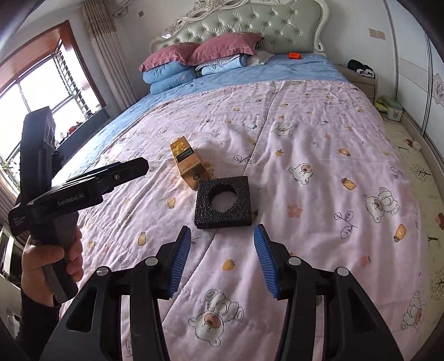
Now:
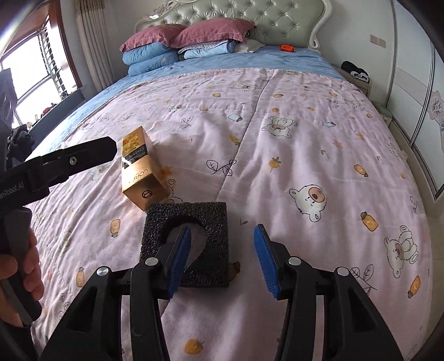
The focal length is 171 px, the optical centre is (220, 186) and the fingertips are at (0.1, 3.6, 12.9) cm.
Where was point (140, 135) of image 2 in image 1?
[185, 142]
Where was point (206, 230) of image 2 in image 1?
[236, 191]
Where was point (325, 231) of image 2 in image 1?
[312, 190]
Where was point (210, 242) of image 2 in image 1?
[238, 198]
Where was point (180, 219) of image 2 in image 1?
[219, 189]
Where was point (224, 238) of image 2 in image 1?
[247, 196]
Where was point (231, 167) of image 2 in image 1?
[250, 158]
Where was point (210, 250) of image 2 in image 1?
[239, 204]
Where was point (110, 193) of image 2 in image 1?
[163, 183]
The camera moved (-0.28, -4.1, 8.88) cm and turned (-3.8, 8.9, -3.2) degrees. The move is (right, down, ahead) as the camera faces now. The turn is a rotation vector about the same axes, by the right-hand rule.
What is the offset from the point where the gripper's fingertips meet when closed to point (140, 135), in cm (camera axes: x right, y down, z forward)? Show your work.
In image 1: (185, 142)
Lens distortion: too large to triangulate
Depth by eye ≈ 19.8 cm
Right of the camera ≈ -10.4 cm
Down from the camera ≈ -6.6 cm
From the fingertips = (right, down, depth) − fingertips = (-10.4, -6.6, 19.8) − (0.1, 3.6, 12.9) = (-10.5, -10.2, 6.9) cm
Between the fingers? no
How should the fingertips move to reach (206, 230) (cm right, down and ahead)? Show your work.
In image 1: (236, 191)
Lens distortion: small
Without the rotation = (236, 191) rotated by (3.8, -8.9, 3.2) degrees = (209, 180)
Parallax in y = 180 − 230 = -50 px
Pixels from centre = 180 − 186 = -6 px
Depth = (focal length × move down − pixels from centre × move ahead) ÷ parallax = (171 × (-4.1) − (-6) × 8.88) ÷ (-50) = (-701.1 − (-53.28)) ÷ (-50) = -647.82 ÷ (-50) = 13.0 cm
Right of the camera = (x − centre x) × depth ÷ focal length = (206 − 220) × 13.0 ÷ 171 = -1.1 cm
Down from the camera = (y − centre y) × depth ÷ focal length = (230 − 186) × 13.0 ÷ 171 = 3.3 cm
From the fingertips = (right, down, depth) − fingertips = (-1.1, 3.3, 13.0) − (0.1, 3.6, 12.9) = (-1.2, -0.3, 0.1) cm
Between the fingers? yes
